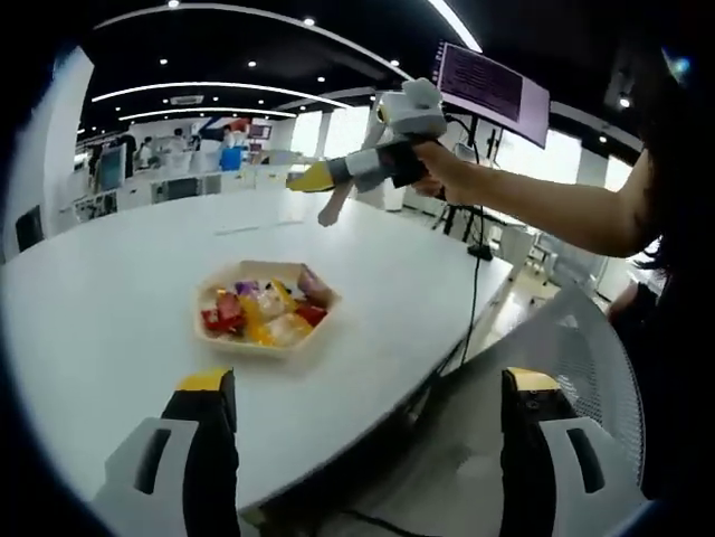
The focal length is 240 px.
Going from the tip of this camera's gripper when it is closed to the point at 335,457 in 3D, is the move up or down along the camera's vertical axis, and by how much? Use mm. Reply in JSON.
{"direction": "down", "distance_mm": 113}

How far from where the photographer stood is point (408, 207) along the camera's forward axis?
212.24 inches

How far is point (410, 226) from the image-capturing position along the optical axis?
883mm

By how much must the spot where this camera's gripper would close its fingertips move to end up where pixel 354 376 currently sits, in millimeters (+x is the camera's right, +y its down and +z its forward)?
(-12, 67, 123)

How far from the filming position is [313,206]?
3.014 feet

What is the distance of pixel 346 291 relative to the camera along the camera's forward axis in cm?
40.5

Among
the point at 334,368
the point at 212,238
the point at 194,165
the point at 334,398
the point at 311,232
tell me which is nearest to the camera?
the point at 334,398

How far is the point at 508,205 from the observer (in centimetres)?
22.3

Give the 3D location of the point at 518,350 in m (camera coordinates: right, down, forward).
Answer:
(0.213, 0.111, 0.268)

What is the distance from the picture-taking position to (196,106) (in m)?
4.18

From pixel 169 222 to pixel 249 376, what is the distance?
0.68 m

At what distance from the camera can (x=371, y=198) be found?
14.569 ft

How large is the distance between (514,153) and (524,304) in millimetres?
2971

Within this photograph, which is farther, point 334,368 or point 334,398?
point 334,368

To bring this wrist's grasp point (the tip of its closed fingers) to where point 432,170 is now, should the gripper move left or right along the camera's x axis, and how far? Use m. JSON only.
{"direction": "right", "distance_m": 0.073}

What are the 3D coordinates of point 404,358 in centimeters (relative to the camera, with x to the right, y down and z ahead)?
(4.8, 11.0, 28.4)

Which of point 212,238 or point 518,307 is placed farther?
point 518,307

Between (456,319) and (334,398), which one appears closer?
(334,398)

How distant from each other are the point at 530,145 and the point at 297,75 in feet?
16.41

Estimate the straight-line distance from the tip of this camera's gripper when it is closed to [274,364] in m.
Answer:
0.16

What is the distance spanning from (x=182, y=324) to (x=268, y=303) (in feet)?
0.44

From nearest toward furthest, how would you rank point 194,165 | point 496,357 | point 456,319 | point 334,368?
point 334,368, point 496,357, point 456,319, point 194,165

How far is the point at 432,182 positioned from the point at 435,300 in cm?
24.0

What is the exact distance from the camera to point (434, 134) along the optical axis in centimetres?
22.5

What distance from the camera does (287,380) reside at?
22.2cm

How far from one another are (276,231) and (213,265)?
24.2 cm

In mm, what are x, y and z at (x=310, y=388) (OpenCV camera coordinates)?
(-60, 122, 220)
